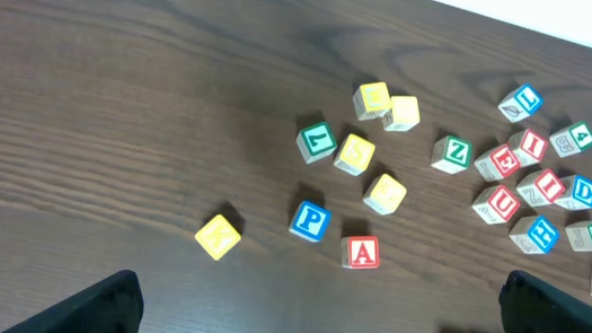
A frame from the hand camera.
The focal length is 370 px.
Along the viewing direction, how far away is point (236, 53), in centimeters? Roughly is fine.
41 cm
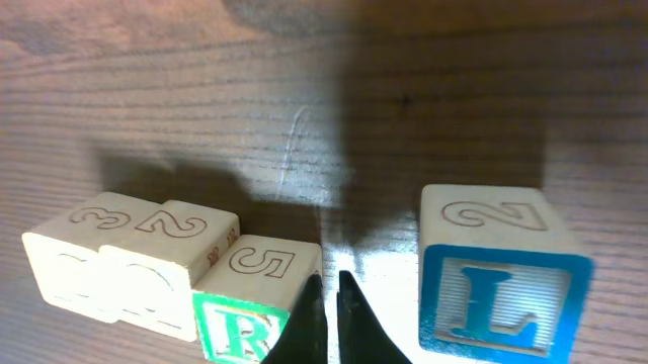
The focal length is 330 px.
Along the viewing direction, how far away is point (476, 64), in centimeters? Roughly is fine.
8 cm
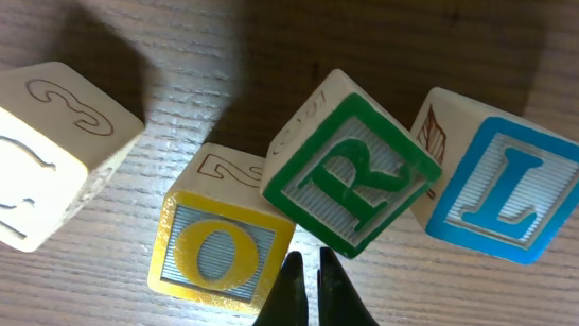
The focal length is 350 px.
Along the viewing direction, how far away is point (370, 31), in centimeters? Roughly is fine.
9 cm
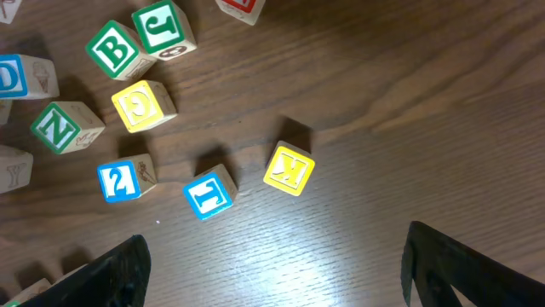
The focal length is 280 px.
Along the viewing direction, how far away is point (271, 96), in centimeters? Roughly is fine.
23 cm
